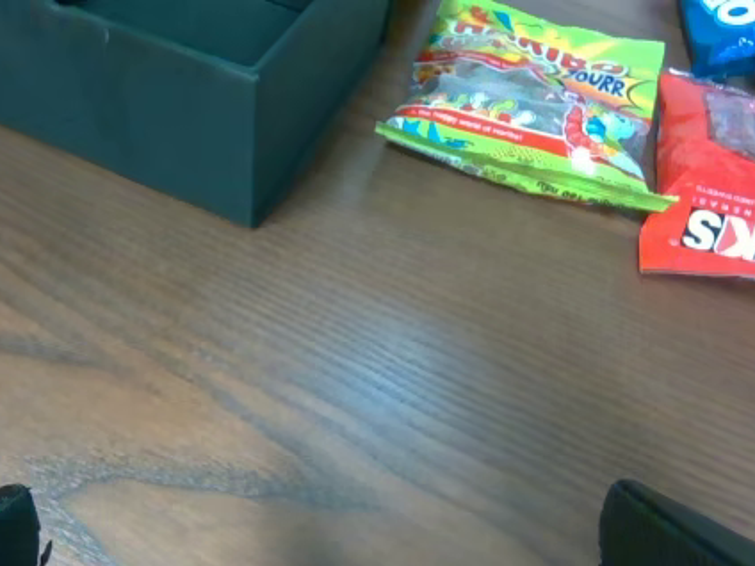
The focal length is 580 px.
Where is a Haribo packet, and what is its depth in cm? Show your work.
Pixel: (526, 109)
Edges: (414, 71), (649, 131)
Apparent size = √((649 - 414)² + (131 - 71)²) = 243 px
Physical size ≈ 13.1 cm
Depth = focal length · physical size / apparent size = 580 · 13.1 / 243 = 31.3 cm
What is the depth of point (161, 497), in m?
0.192
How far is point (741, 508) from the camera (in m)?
0.213
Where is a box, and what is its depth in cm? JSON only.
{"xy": [186, 89], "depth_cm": 21.0}
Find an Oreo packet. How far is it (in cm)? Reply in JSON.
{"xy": [745, 41], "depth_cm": 34.9}
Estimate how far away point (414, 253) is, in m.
0.264
